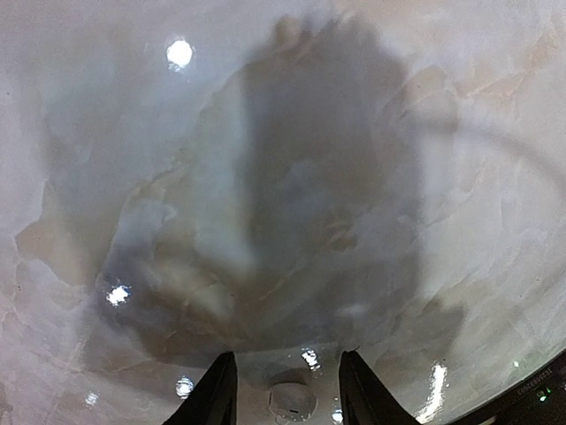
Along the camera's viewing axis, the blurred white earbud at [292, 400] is 95 millimetres out.
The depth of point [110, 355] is 88 millimetres.
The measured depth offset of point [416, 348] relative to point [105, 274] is 28 millimetres.
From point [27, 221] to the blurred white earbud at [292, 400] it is 105 millimetres.
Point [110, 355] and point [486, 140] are 141 millimetres apart.
